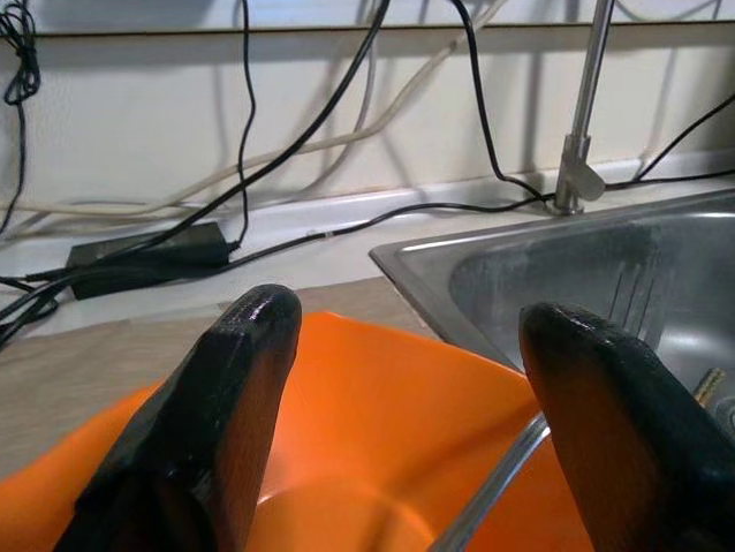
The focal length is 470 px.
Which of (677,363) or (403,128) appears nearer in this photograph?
(403,128)

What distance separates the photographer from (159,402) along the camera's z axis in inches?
2.50

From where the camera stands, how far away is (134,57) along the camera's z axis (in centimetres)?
40.4

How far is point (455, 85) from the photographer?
20.37 inches

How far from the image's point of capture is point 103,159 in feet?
1.403

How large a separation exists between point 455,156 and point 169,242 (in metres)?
0.336

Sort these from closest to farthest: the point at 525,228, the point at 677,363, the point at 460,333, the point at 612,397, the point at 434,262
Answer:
1. the point at 612,397
2. the point at 460,333
3. the point at 434,262
4. the point at 525,228
5. the point at 677,363

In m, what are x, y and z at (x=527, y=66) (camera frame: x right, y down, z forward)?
(0.185, -0.244, 0.537)

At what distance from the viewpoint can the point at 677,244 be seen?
1.897 feet

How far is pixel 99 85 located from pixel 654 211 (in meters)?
0.618

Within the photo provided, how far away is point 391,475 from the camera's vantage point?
20.8 cm

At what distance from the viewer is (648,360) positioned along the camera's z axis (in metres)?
0.071

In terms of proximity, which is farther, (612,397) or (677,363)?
(677,363)

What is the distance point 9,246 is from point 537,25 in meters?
0.572

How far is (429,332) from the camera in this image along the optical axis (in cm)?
34.6

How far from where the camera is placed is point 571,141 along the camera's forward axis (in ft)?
1.752

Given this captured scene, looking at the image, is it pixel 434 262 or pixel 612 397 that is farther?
pixel 434 262

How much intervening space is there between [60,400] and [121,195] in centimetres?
22.5

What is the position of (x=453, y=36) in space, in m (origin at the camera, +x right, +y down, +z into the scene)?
(0.089, -0.250, 0.482)

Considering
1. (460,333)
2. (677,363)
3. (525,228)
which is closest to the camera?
(460,333)

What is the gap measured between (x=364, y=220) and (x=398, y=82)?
15.3 centimetres

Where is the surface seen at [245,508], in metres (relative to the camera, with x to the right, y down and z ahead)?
(-0.019, 0.036, 0.071)

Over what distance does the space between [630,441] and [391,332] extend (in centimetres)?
16.6
